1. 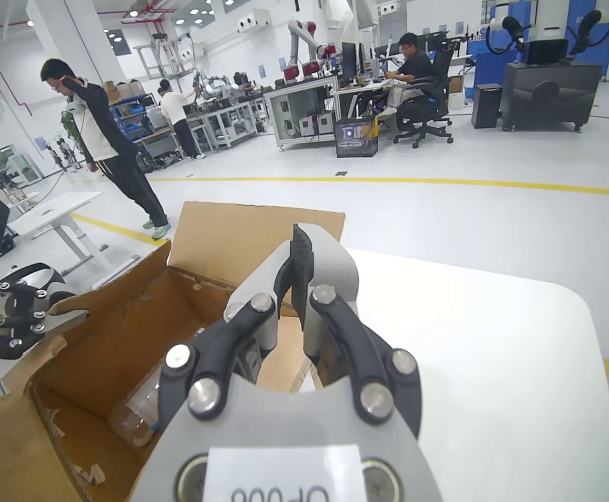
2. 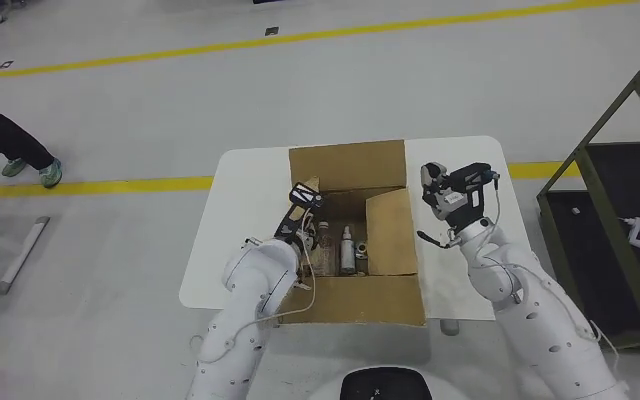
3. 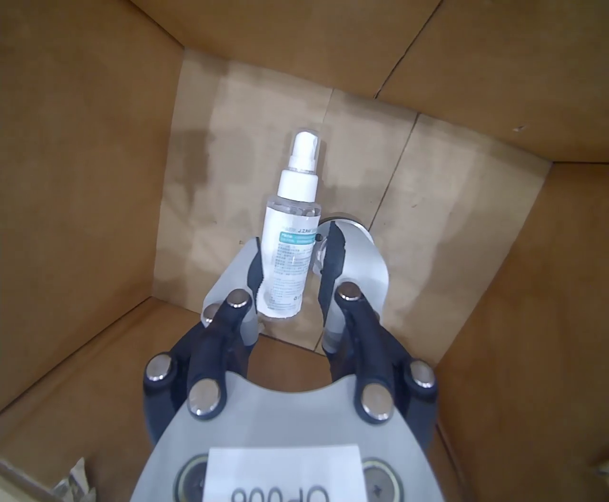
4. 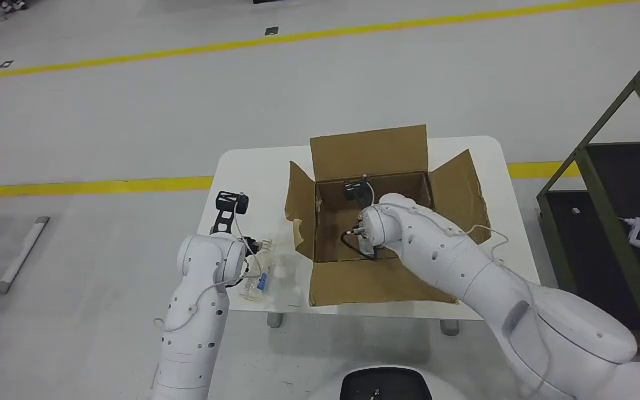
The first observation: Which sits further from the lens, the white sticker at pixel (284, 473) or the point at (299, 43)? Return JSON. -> {"answer": "point at (299, 43)"}
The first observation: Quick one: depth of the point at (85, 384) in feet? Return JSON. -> {"answer_ft": 0.9}
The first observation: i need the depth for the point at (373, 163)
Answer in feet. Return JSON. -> {"answer_ft": 8.5}
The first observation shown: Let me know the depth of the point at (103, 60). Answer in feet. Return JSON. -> {"answer_ft": 13.5}
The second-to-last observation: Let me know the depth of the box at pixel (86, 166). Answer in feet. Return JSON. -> {"answer_ft": 0.4}
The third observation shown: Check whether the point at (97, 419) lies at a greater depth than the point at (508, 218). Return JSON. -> {"answer": false}
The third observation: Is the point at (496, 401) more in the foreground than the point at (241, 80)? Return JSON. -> {"answer": true}
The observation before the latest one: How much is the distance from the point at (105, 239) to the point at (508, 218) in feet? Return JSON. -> {"answer_ft": 1.0}
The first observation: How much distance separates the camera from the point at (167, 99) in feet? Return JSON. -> {"answer_ft": 14.1}
